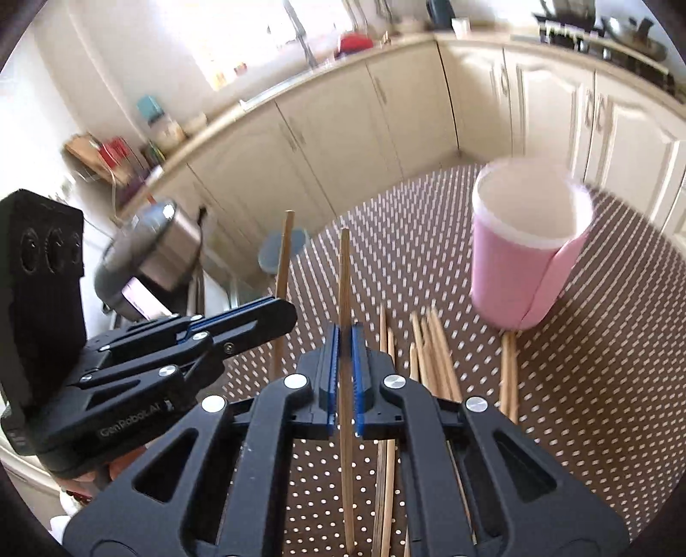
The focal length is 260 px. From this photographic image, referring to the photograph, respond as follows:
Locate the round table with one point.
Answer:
(600, 386)

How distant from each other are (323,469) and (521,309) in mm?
210

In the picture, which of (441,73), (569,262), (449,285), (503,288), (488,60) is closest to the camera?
(569,262)

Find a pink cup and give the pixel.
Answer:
[525,253]

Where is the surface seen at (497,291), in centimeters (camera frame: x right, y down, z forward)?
(11.3, 1.8, 17.2)

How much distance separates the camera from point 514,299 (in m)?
0.163

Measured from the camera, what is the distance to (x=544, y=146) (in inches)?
33.81

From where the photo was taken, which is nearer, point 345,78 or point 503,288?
point 503,288

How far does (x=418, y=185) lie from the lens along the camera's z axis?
0.355 metres

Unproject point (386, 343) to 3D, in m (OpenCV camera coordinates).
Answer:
(0.041, 0.072, 0.239)

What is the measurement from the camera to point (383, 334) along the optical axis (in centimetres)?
24.4

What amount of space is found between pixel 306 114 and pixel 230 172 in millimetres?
427

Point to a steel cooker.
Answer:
(150, 262)

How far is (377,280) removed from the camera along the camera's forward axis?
286 millimetres

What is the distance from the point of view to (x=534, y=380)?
16.3cm

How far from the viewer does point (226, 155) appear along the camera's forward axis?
3.259ft

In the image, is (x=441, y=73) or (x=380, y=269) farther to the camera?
(x=441, y=73)

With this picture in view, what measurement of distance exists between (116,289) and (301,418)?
0.683m

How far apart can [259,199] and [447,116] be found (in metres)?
1.201

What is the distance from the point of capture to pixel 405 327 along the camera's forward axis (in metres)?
0.241
